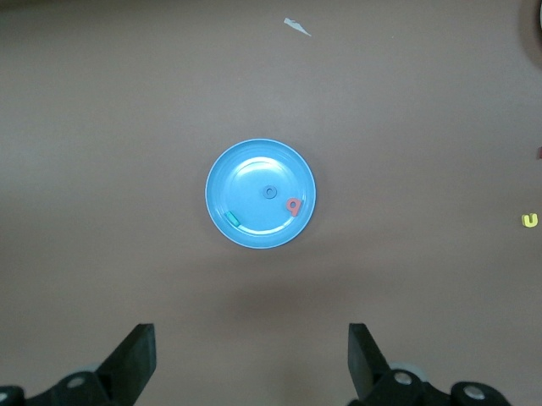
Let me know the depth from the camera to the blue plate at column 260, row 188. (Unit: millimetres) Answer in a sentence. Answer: The camera is 602 mm from the blue plate at column 260, row 188.
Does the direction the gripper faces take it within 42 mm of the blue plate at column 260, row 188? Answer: No.
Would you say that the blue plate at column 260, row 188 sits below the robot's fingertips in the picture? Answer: No.
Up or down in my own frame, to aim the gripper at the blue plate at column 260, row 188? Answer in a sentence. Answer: For pointing at the blue plate at column 260, row 188, the required vertical shift in the gripper's frame is up.
